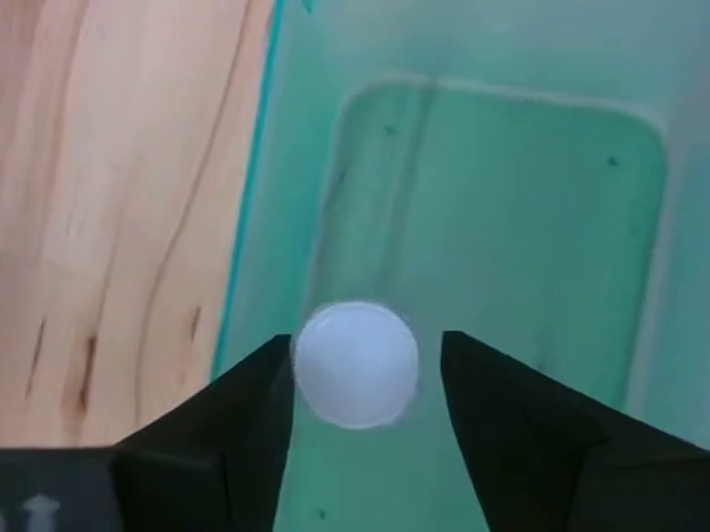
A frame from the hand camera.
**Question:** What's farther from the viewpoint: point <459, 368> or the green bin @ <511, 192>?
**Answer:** the green bin @ <511, 192>

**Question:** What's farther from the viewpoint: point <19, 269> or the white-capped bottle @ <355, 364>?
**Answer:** point <19, 269>

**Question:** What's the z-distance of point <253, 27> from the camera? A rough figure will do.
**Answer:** 17 cm

